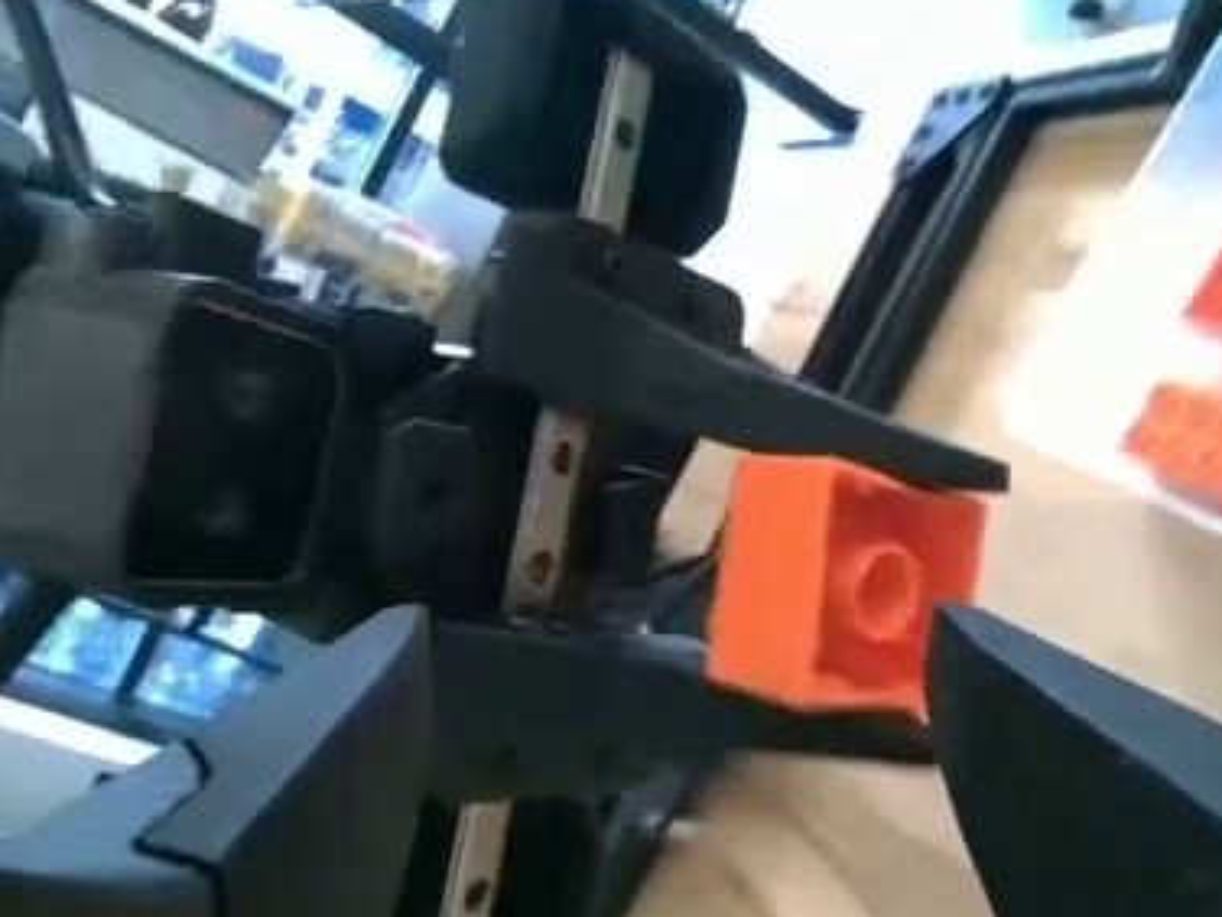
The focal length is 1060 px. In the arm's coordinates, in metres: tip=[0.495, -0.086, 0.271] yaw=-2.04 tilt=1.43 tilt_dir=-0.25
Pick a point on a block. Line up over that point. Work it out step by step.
Block: at (846, 547)
Going straight down, the gripper lands: right of the image
Error right in the image ~ -0.002 m
Error up in the image ~ 0.039 m
Image right, in the arm's axes = (cos(yaw), sin(yaw)) = (cos(-2.04), sin(-2.04)) = (-0.452, -0.892)
Image up, in the arm's axes = (-sin(yaw), cos(yaw)) = (0.892, -0.452)
Move = error right * image right + error up * image up = -0.002 * (-0.452, -0.892) + 0.039 * (0.892, -0.452) = (0.036, -0.016) m
Target = tip + move = (0.495, -0.086) + (0.036, -0.016) = (0.531, -0.102) m
Length of the move = sqrt(0.036**2 + (-0.016)**2) = 0.039 m
Lined up before moving (within 0.02 m)? 0.039 >= 0.02, so no
